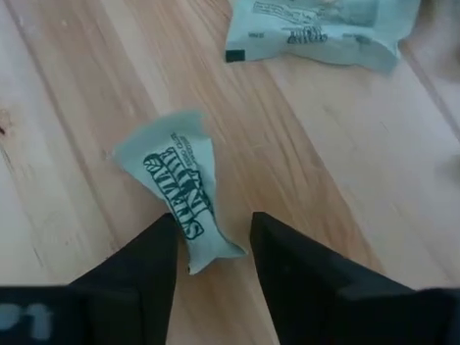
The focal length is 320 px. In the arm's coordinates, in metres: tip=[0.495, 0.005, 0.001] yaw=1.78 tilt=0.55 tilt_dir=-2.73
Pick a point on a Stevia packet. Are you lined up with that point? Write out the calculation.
Stevia packet: pixel (180, 188)
Going straight down, the gripper lands at: (218, 227)
Offset right in the image ≈ -0.011 m
Offset up in the image ≈ 0.012 m
Image right, in the arm's axes = (cos(yaw), sin(yaw)) = (cos(1.78), sin(1.78)) = (-0.208, 0.978)
Image up, in the arm's axes = (-sin(yaw), cos(yaw)) = (-0.978, -0.208)
Move = offset right × image right + offset up × image up = -0.011 × (-0.208, 0.978) + 0.012 × (-0.978, -0.208) = (-0.009, -0.013) m
New position = tip + move = (0.495, 0.005) + (-0.009, -0.013) = (0.486, -0.008) m
Length of the move = √((-0.009)² + (-0.013)²) = 0.016 m
Lined up (within 0.02 m)? 0.016 < 0.02, so yes
